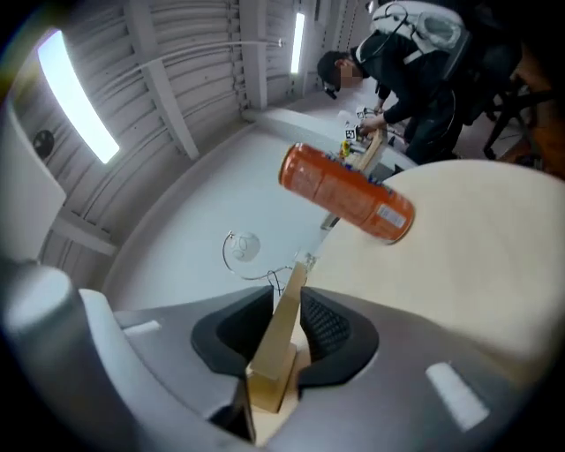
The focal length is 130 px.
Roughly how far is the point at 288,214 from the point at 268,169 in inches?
31.54

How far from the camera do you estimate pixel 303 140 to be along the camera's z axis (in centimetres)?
218.9

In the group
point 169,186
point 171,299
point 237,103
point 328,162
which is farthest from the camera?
point 237,103

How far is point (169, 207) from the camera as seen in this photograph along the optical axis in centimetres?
150.5

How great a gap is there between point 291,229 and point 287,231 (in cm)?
6.0

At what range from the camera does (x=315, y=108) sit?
9.657ft

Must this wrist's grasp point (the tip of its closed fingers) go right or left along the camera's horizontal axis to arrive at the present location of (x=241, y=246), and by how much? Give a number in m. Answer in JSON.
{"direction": "left", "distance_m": 0.169}

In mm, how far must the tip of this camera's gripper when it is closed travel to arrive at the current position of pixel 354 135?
880

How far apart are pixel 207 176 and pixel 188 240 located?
1.00m

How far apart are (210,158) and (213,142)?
35.5cm

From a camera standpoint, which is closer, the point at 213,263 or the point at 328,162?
the point at 328,162

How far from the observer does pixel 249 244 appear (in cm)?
54.5

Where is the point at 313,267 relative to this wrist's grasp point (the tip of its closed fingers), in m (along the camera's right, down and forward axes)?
(0.124, 0.115, 0.393)

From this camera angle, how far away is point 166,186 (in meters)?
1.54

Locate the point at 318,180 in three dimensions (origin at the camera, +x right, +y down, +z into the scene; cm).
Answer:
(3.7, -4.7, 13.9)

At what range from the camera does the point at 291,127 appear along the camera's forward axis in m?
2.10

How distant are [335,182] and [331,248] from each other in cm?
33.9

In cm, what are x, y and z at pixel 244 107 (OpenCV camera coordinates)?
(-88.9, -261.6, 235.3)

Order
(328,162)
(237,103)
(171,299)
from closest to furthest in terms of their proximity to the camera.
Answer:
(328,162) → (171,299) → (237,103)

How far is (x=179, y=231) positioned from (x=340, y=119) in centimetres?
340.5

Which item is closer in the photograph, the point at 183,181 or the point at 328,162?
the point at 328,162

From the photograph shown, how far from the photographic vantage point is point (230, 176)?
5.845 ft

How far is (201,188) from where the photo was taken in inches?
65.47

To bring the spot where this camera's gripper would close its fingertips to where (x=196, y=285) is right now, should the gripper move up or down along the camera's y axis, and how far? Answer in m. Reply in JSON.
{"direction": "down", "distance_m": 0.571}

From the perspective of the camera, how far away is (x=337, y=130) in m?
2.01

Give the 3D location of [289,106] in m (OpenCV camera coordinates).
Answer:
(0.142, -3.190, 2.919)

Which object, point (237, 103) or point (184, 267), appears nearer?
point (184, 267)
